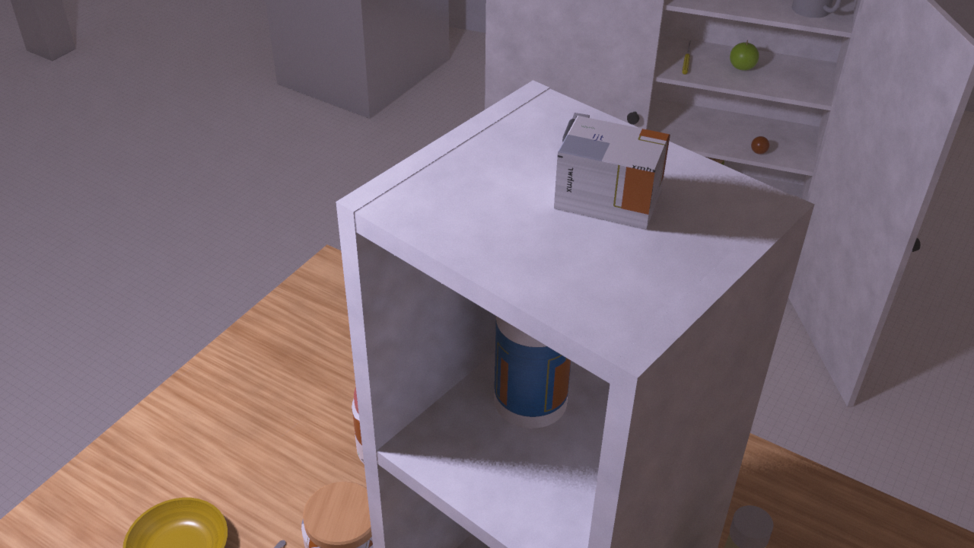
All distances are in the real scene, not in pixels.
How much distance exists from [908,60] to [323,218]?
1451mm

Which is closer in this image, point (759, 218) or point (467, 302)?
point (759, 218)

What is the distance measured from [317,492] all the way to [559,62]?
4.629 ft

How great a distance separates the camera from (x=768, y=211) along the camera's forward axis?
696 millimetres

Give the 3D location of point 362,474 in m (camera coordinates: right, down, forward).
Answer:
(-0.144, 0.232, 1.174)

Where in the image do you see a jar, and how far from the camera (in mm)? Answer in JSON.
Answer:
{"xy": [338, 517], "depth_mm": 1003}

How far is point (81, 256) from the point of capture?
2501 mm

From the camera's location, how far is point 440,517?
1017 mm

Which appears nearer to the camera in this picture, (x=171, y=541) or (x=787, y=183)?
(x=171, y=541)

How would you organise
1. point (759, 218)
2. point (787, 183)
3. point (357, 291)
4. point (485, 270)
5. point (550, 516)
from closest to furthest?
point (485, 270) → point (759, 218) → point (357, 291) → point (550, 516) → point (787, 183)

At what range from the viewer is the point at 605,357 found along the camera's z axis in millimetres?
589

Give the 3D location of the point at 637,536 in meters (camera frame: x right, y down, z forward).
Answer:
(0.108, 0.188, 0.728)

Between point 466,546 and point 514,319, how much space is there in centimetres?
52.6

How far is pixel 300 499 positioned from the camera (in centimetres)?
114.7

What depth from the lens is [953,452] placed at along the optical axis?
2.07 m

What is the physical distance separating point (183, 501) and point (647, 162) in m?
0.71

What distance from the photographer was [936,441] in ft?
6.88

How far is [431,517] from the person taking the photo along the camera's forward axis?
1.00 metres
